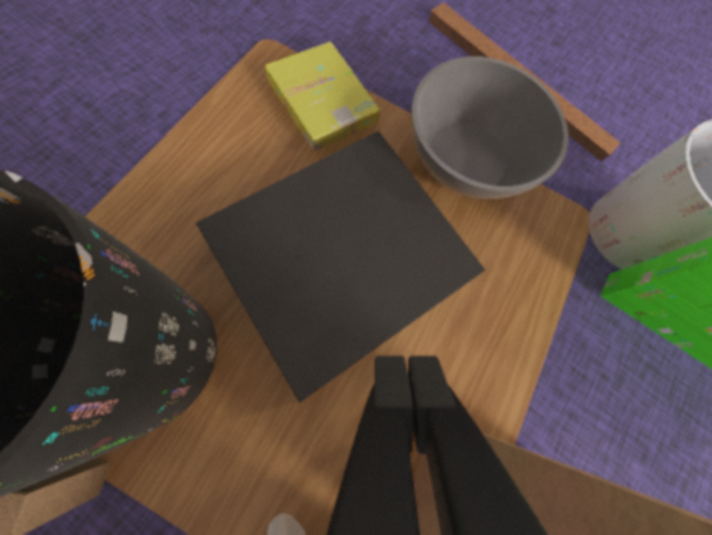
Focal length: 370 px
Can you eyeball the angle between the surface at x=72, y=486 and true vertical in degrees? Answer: 0 deg.
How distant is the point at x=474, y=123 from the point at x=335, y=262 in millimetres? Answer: 184 millimeters.
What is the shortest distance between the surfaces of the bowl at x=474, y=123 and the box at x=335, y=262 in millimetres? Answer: 12 millimeters.
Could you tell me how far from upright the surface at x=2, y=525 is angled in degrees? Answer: 90 deg.
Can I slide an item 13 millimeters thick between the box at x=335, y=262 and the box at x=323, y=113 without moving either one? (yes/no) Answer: Yes.
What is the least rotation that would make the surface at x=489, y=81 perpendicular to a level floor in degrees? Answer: 18 deg.
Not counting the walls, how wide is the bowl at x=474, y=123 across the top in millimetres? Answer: 112 millimeters.
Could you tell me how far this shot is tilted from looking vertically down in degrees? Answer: 16 deg.
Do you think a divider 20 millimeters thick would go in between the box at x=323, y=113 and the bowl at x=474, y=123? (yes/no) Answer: Yes.
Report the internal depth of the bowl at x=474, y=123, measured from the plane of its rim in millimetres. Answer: 49 millimeters.
